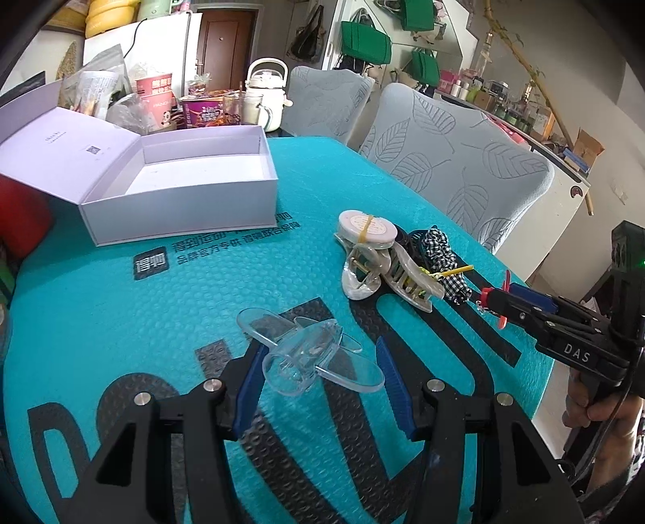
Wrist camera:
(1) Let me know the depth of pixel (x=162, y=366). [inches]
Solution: 5.5 in
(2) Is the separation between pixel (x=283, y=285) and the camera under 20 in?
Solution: Yes
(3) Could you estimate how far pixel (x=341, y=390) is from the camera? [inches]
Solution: 6.2 in
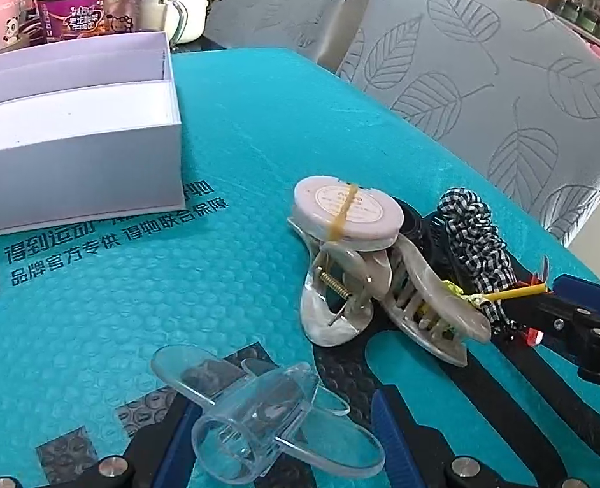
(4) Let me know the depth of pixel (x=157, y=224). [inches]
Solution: 8.6 in
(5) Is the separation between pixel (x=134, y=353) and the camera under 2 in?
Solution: No
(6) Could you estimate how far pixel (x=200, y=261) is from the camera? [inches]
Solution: 8.0 in
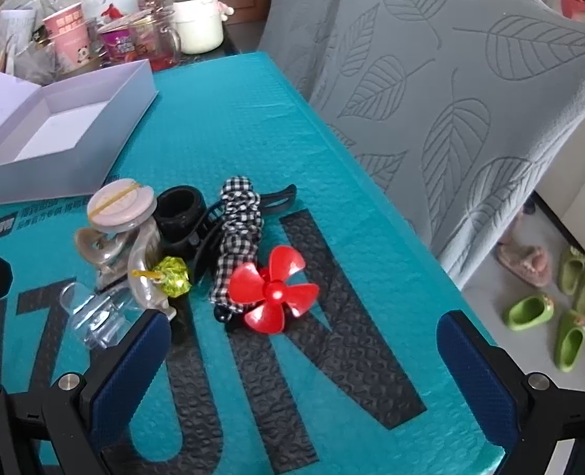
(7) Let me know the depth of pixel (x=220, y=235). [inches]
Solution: 9.0 in
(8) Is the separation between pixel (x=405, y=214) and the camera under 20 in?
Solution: Yes
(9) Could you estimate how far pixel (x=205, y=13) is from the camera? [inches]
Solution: 19.0 in
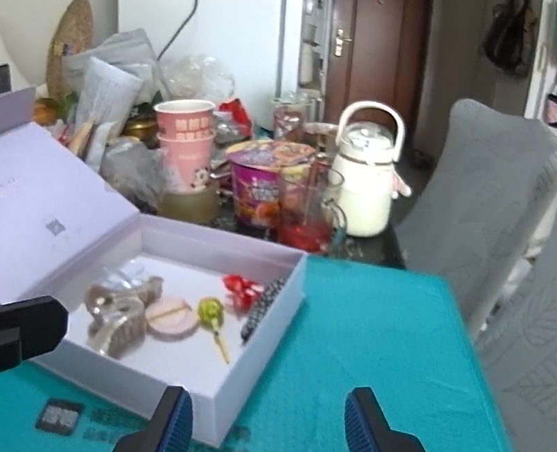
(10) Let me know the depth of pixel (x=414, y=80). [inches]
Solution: 147.6 in
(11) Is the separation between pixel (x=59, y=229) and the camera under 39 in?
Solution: Yes
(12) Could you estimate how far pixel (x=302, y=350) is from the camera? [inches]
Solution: 15.7 in
